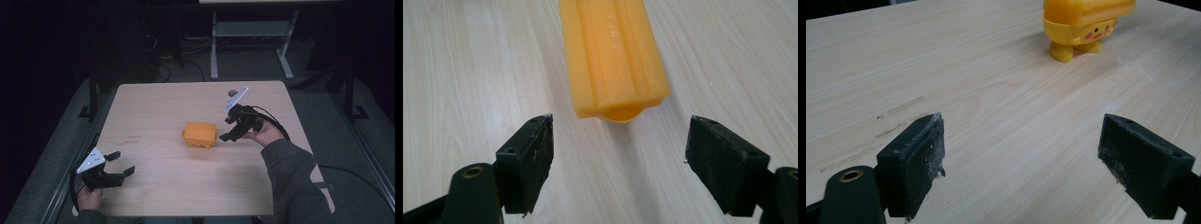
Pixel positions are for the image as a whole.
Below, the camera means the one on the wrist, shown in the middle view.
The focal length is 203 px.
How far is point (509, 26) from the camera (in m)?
0.268
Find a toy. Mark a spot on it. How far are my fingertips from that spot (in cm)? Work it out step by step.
Where the fingertips would meet: at (616, 123), depth: about 11.2 cm
Toy: at (613, 56), depth: about 15.1 cm
Ahead = object depth - fingertip depth = 15.1 - 11.2 = 3.9 cm
Right of the fingertips: about 0.1 cm
Down from the fingertips: about -4.8 cm
Distance = sqrt(ahead^2 + right^2 + down^2) = sqrt(3.9^2 + 0.1^2 + (-4.8)^2) = 6.2 cm
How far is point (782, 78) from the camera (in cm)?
24.3
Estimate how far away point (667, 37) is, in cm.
26.1
